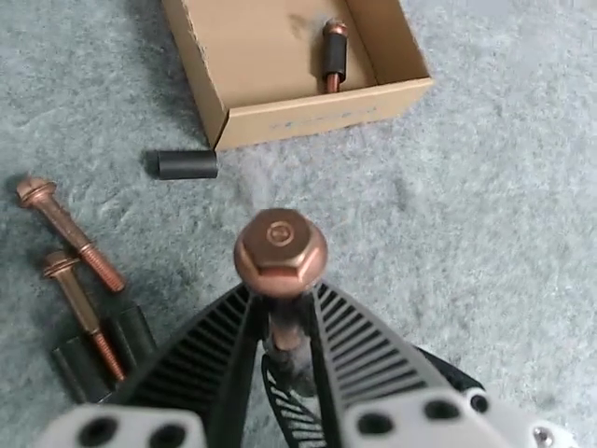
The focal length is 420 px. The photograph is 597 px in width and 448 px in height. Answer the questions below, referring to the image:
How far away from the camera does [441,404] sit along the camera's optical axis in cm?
7.2

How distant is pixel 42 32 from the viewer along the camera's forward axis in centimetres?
25.3

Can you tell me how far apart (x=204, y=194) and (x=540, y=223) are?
0.278 metres

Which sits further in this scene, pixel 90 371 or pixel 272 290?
pixel 90 371

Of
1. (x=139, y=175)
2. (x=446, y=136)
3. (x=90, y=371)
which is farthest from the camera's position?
(x=446, y=136)

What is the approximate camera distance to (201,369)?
8.8 cm

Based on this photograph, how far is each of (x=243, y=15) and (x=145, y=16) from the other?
6.8 centimetres

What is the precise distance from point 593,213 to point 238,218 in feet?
1.067

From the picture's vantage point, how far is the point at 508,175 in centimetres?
35.6

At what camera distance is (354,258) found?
0.945ft

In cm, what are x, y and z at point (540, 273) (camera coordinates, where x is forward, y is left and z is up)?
(34.2, -19.6, -4.0)

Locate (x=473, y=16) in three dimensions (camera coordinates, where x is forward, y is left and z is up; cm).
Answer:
(39.3, -16.3, 19.3)

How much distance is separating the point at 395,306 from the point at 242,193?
0.129 meters

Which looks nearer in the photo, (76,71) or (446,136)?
(76,71)

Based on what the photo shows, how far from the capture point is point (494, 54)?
0.389m

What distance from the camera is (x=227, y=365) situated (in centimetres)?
9.0

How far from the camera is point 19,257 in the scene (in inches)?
8.63
